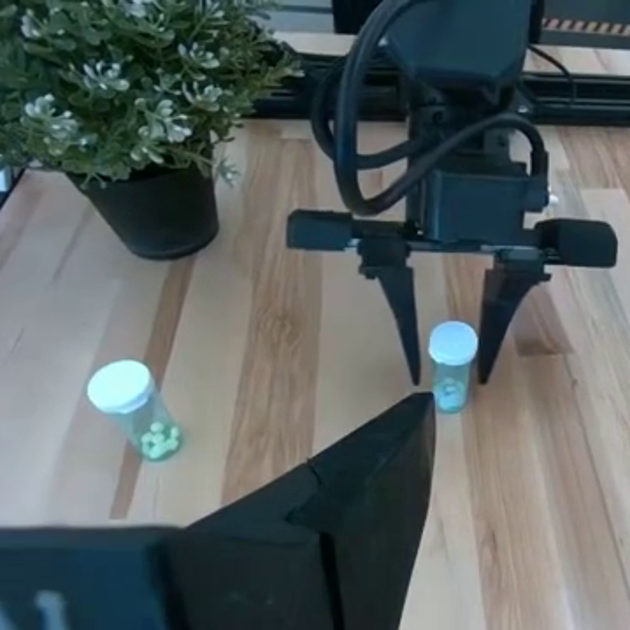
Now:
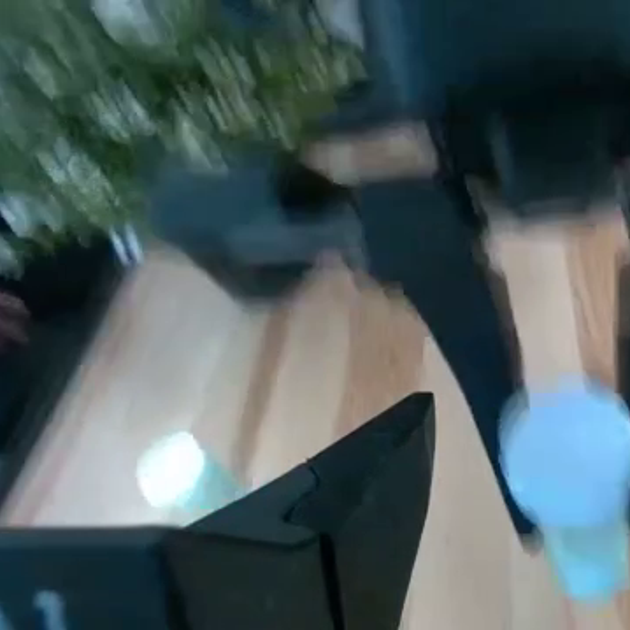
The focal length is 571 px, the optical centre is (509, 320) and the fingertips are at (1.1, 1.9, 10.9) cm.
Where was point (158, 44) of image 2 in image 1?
[146, 28]
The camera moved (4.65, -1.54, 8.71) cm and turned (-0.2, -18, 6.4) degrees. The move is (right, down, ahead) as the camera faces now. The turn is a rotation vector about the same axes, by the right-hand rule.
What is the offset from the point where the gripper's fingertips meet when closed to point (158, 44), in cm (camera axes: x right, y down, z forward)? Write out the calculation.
In image 1: (146, 28)
Lens distortion: small
With the camera's turn undone = (146, 28) rotated by (0.2, 18, -6.4) degrees = (336, 93)
Parallax in x = 336 - 158 = 178 px
Pixels from centre = 336 - 509 = -173 px
Depth = (focal length × move right - pixels from centre × move ahead) / parallax = (571 × 4.65 - (-173) × 8.71) / 178 = (2655.15 - (-1506.83)) / 178 = 4161.98 / 178 = 23.4 cm
Right of the camera ≈ -14.6 cm
Down from the camera ≈ -11.5 cm
Offset = (right, down, depth) - fingertips = (-14.6, -11.5, 23.4) - (1.1, 1.9, 10.9) = (-15.7, -13.4, 12.5) cm
Between the fingers? no
